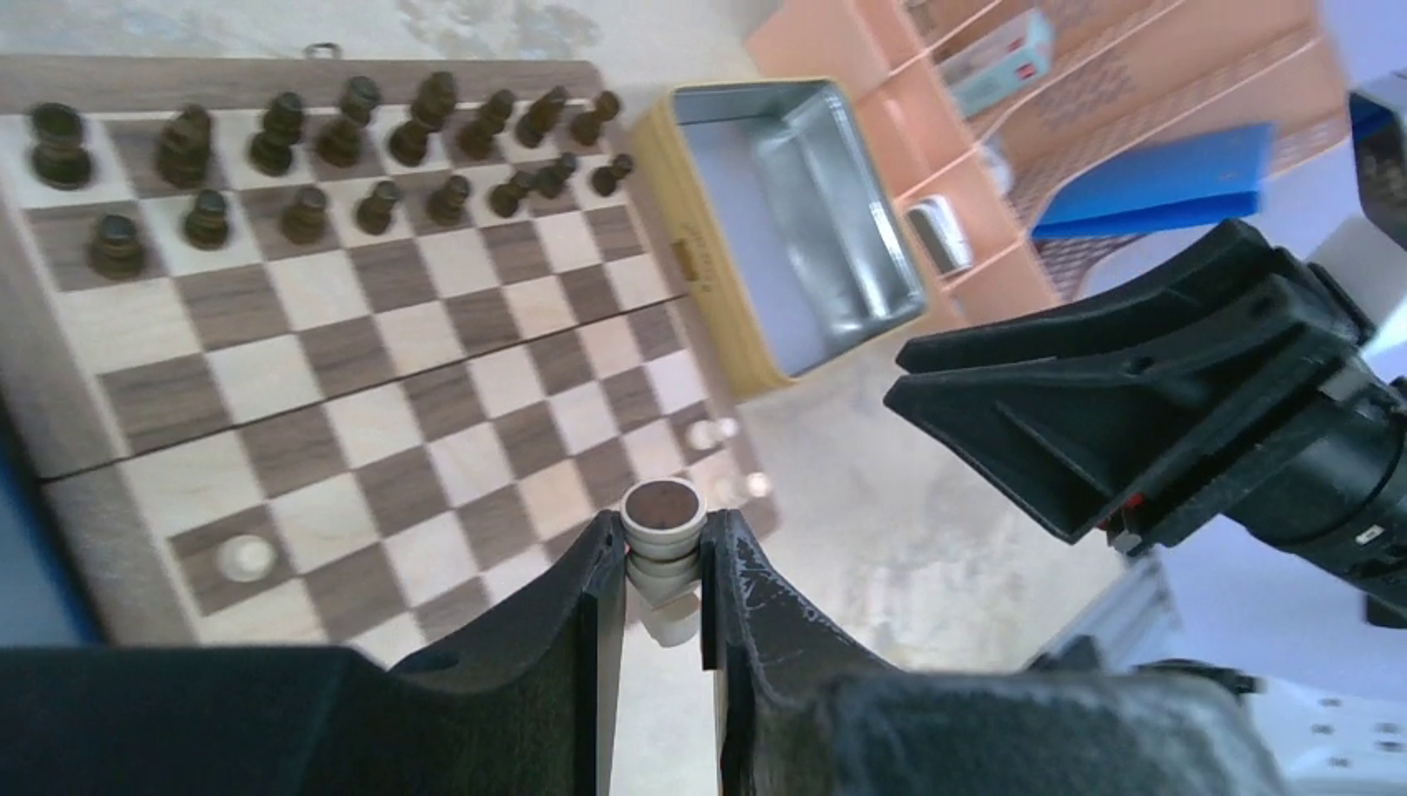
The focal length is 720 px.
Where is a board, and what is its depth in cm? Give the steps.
Location: (389, 398)
Endpoints: (41, 399), (699, 337)
Apparent size = √((699 - 41)² + (399 - 337)²) = 661 px
Physical size ≈ 27.4 cm
Depth = focal length · physical size / apparent size = 720 · 27.4 / 661 = 29.8 cm
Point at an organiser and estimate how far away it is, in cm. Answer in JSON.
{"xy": [1175, 70], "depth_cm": 64.1}
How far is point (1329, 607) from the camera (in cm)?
67.6
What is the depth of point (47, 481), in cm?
22.1
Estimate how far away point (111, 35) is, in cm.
28.0
